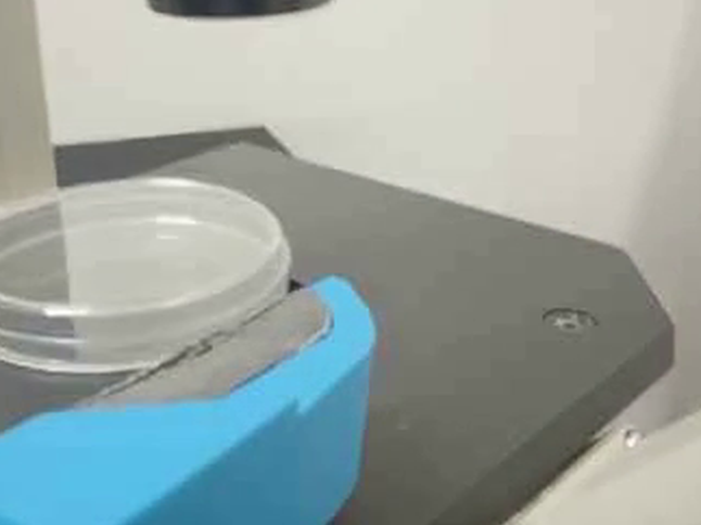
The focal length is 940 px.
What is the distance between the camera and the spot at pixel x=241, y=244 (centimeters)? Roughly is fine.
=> 27 cm
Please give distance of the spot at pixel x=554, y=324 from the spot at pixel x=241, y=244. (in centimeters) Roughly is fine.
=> 9 cm
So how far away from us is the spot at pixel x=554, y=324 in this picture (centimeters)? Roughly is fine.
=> 24 cm
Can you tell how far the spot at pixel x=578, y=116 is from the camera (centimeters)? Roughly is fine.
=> 90 cm
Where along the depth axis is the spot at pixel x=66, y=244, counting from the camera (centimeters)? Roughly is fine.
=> 27 cm
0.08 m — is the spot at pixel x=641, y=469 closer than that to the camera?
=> No
